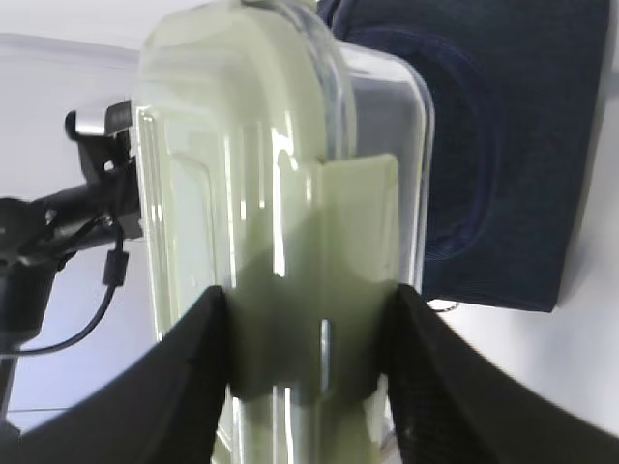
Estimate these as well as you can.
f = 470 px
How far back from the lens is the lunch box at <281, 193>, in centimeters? 9.5 centimeters.
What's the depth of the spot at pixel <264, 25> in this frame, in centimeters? 10.2 centimeters.
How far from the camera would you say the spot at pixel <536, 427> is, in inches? 2.5 inches.
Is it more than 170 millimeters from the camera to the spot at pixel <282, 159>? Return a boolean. False
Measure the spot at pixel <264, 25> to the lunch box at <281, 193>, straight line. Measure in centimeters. 3.7 centimeters.
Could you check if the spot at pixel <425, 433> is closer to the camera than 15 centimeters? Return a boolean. True
